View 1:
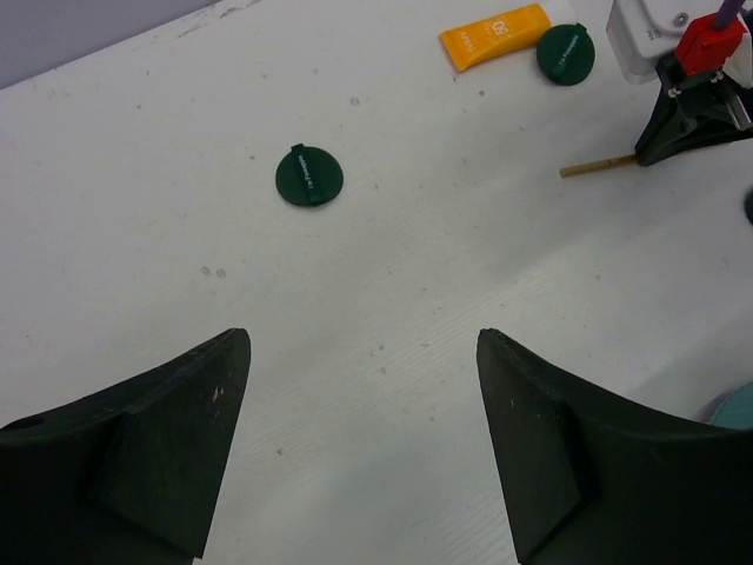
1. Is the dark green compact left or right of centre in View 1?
Right.
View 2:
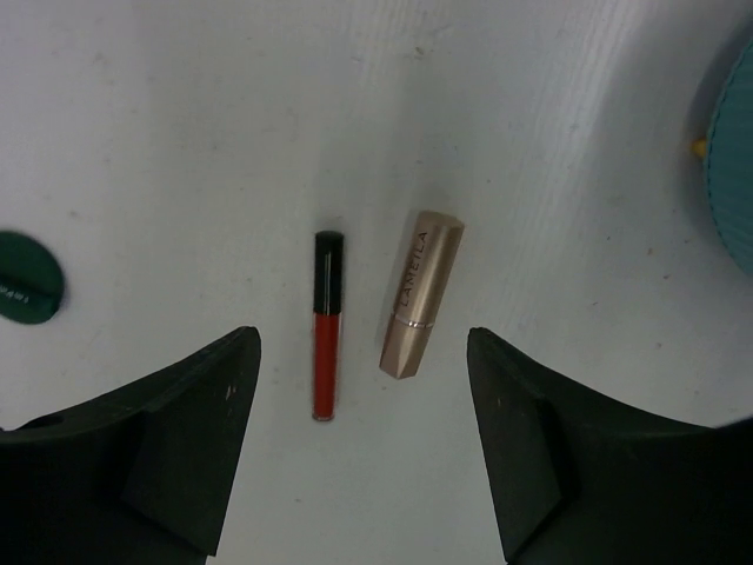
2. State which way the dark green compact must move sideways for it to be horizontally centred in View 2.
Right.
